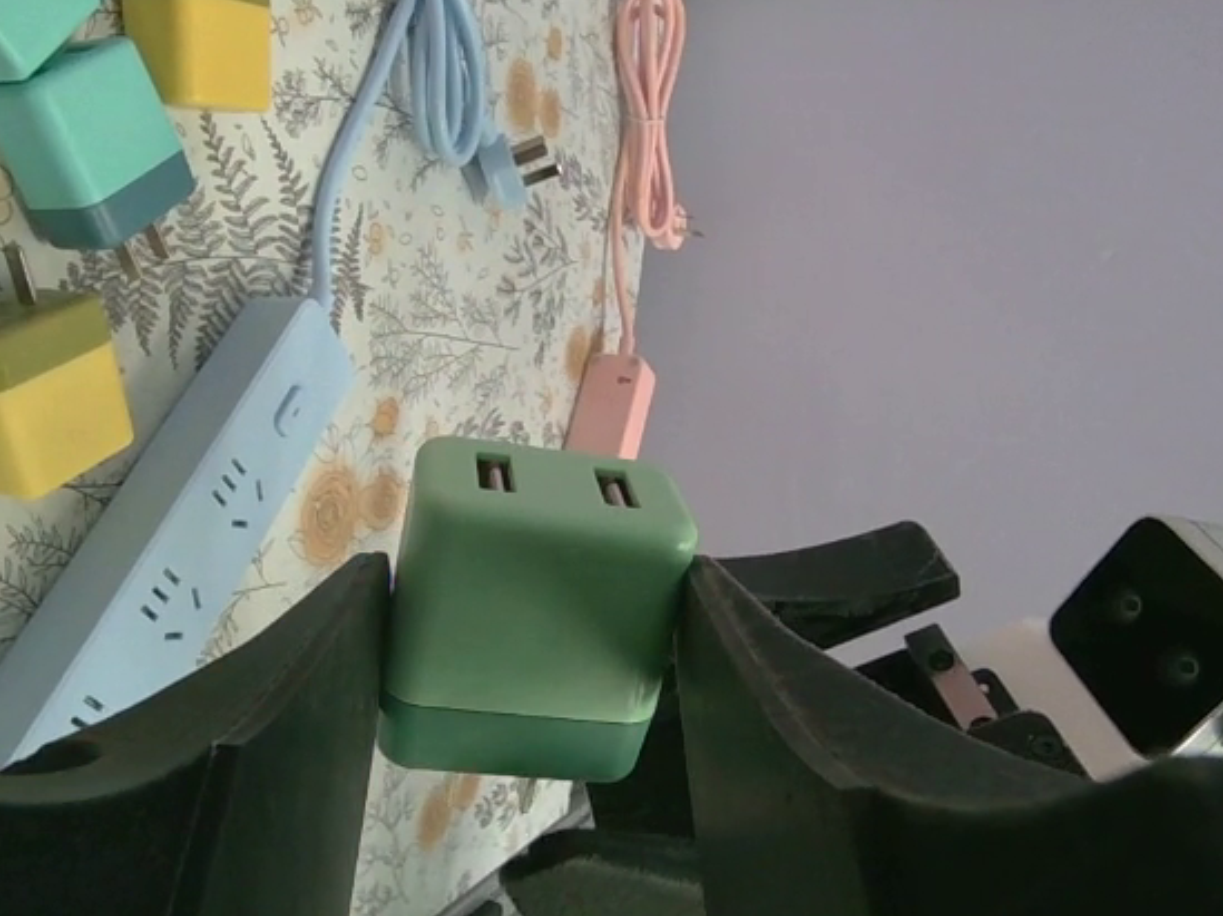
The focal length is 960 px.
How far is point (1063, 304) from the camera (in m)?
0.703
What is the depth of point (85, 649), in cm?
26.5
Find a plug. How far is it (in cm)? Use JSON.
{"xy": [546, 547], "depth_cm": 12.9}
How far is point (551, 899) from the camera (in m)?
0.135
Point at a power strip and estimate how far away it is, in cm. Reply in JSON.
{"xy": [139, 596], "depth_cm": 27.9}
